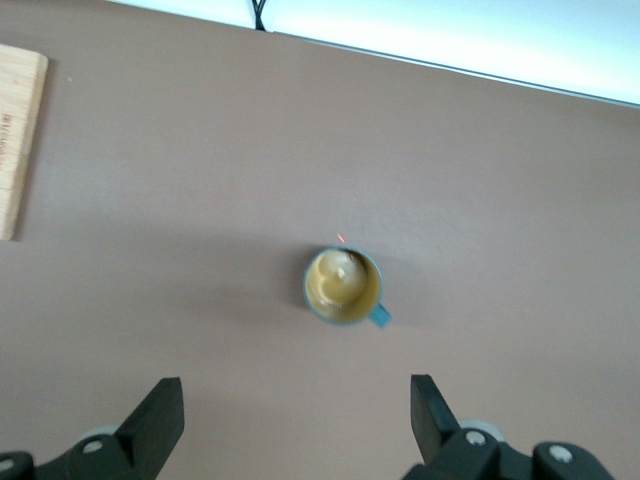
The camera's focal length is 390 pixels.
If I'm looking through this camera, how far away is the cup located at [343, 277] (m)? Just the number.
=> 0.491
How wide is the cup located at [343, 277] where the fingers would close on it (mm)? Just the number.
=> 98
